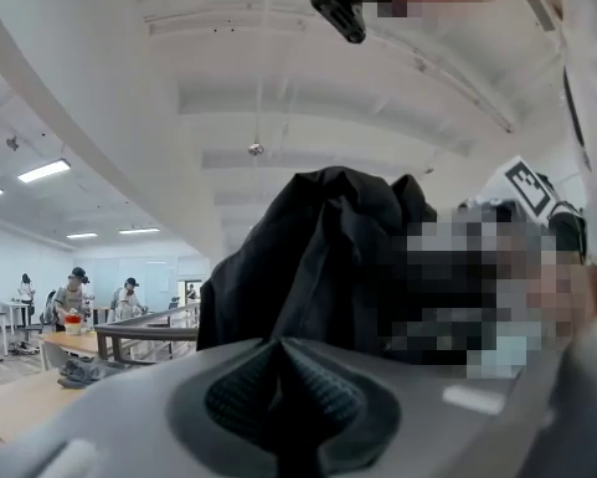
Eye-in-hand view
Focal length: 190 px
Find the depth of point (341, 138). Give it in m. 3.38 metres
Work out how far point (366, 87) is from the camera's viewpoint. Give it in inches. 90 inches
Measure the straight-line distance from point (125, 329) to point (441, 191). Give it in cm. 636 centimetres
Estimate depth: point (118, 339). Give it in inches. 34 inches
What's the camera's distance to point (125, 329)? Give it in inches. 35 inches
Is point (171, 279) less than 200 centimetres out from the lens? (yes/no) No
